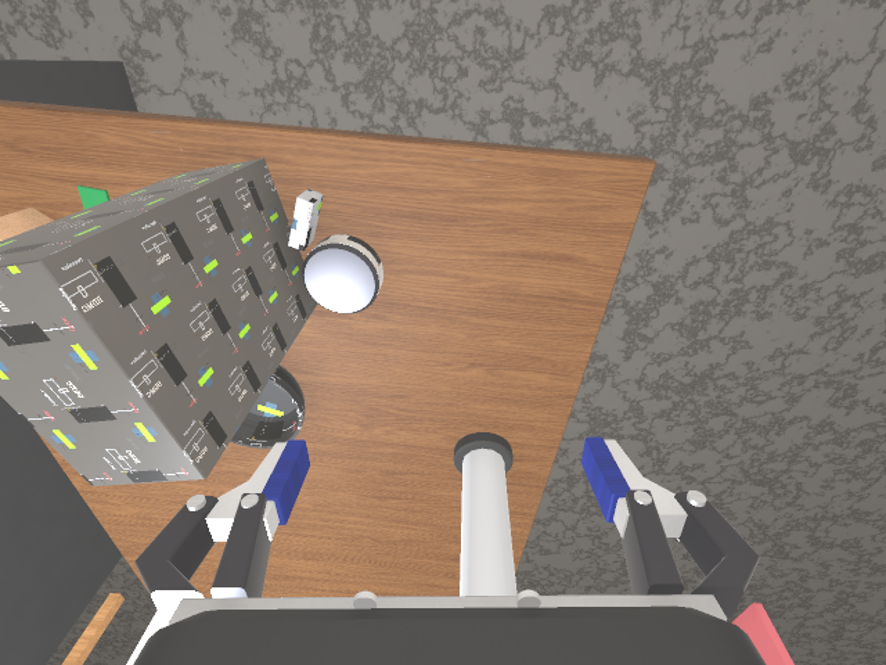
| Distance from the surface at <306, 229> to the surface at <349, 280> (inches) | 2.6 |
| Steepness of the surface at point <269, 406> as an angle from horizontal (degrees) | 0 |
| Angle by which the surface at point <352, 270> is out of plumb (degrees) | 90 |
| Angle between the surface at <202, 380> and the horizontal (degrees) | 90 |
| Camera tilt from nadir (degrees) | 34 |
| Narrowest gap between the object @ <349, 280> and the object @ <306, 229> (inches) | 0.2 |
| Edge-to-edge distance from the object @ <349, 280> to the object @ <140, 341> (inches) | 0.2 |
